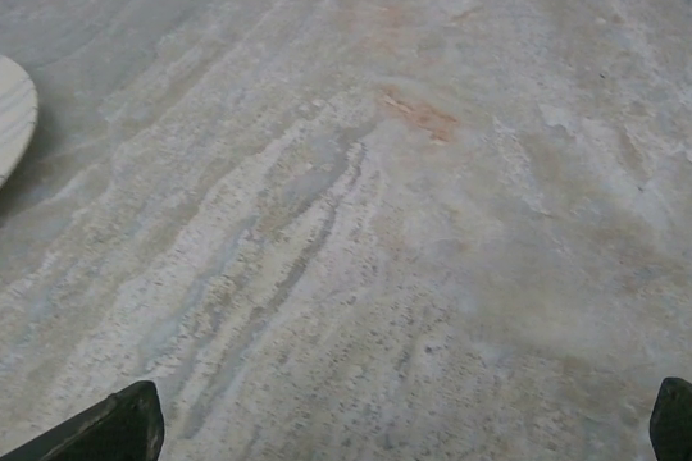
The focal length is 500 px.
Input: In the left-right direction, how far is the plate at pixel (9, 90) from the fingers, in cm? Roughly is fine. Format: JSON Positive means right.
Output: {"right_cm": -20}
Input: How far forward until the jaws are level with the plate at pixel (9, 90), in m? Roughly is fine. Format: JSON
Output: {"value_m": 0.18}
